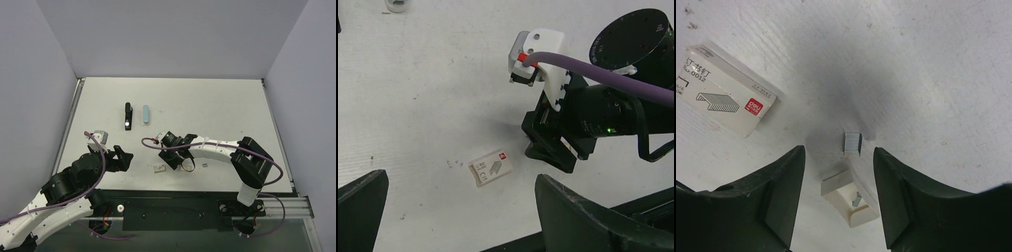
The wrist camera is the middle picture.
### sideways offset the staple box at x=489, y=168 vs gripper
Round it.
3 cm right

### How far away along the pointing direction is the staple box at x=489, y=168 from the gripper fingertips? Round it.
14 cm

